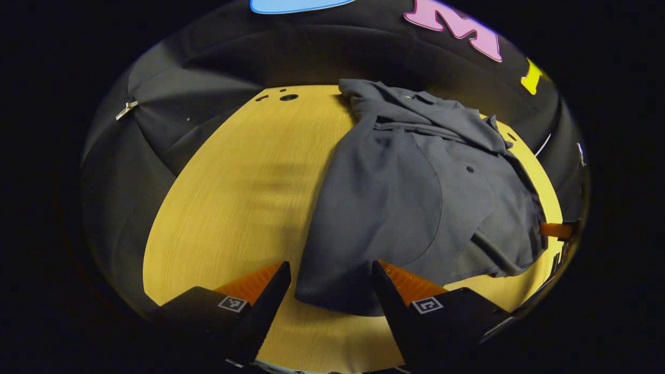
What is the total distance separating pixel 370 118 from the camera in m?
0.27

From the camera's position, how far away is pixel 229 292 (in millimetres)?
71

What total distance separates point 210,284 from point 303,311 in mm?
118

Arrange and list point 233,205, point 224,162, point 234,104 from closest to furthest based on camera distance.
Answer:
point 233,205 → point 224,162 → point 234,104

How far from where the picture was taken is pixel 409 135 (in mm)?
272

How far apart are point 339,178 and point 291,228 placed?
89 millimetres

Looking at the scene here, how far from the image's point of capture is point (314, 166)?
0.793 feet

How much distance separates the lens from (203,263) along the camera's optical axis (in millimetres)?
146

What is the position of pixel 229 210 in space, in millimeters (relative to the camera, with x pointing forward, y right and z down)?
(195, -137, 34)

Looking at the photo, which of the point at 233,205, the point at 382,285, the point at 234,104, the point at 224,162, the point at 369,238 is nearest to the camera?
the point at 382,285

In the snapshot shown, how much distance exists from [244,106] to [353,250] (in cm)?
51.5

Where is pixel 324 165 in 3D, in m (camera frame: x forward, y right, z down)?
(0.241, -0.011, -0.035)

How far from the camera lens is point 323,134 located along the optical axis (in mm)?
288

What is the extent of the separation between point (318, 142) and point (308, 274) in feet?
0.73

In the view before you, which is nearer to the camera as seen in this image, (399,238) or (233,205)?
(399,238)

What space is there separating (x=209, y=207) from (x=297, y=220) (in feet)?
0.45

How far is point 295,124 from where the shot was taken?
31.5 cm

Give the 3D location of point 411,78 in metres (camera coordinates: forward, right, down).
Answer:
(0.373, 0.236, -0.375)

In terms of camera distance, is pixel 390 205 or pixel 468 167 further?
pixel 468 167

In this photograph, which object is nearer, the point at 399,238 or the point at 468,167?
the point at 399,238

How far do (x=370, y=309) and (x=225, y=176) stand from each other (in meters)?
0.28

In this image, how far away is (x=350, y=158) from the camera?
8.82 inches

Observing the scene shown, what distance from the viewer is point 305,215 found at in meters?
0.19
